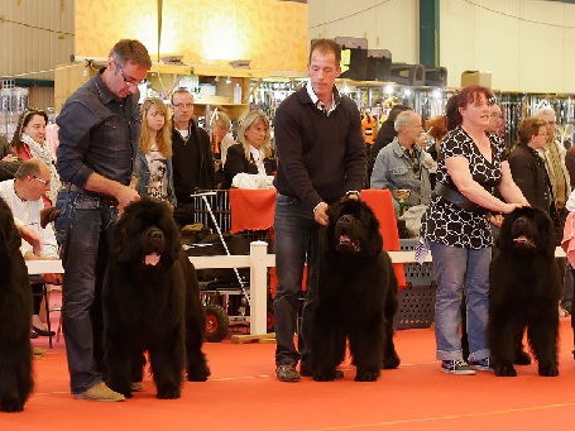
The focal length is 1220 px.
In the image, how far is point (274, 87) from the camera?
53.4ft

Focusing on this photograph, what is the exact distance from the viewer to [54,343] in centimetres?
858

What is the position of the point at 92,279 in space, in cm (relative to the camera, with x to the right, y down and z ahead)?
(-90, 30, 561)

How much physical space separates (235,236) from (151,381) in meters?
2.56

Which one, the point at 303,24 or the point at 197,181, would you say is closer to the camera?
the point at 197,181

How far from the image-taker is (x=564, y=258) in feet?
33.4

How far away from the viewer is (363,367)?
644 centimetres

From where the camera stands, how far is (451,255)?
22.0 feet

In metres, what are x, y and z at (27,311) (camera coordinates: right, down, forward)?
(-1.12, 0.41, 5.24)

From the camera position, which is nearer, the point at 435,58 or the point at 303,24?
the point at 303,24

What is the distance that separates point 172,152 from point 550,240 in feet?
10.7

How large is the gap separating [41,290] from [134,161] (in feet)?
9.83

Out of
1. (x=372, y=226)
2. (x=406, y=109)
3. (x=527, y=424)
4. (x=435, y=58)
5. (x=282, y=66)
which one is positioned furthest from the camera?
(x=435, y=58)

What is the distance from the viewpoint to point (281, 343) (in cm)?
651

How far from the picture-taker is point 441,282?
679 centimetres

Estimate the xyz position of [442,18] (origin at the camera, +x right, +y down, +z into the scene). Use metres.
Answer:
(2.89, -3.66, 22.57)

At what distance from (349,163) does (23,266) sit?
2.05 meters

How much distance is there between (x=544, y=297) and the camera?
6.60 meters

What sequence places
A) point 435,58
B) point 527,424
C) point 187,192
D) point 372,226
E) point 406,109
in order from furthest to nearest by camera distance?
1. point 435,58
2. point 406,109
3. point 187,192
4. point 372,226
5. point 527,424

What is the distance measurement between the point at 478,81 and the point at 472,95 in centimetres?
1251

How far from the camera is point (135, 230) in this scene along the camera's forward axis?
551cm

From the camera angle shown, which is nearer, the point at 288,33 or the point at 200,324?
the point at 200,324

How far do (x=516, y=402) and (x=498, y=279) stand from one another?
1.00 m
